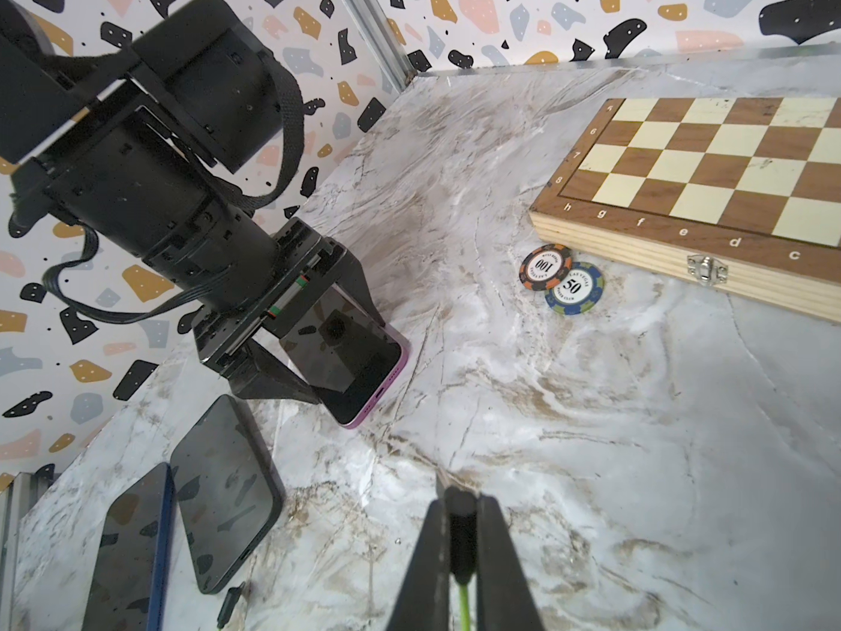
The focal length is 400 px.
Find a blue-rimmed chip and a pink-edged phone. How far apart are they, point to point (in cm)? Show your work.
Blue-rimmed chip: pixel (574, 296), depth ≈ 27.1 cm
Pink-edged phone: pixel (354, 360), depth ≈ 29.6 cm
Gap in the image plane ≈ 16.1 cm
Depth gap = 29.6 - 27.1 = 2.5 cm
Distance = √(gap in the image plane² + depth gap²) = √(16.1² + 2.5²) = 16.3 cm
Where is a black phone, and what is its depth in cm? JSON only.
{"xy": [126, 593], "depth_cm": 29.9}
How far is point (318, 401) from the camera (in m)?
0.298
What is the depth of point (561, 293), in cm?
27.6
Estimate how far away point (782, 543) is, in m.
0.164
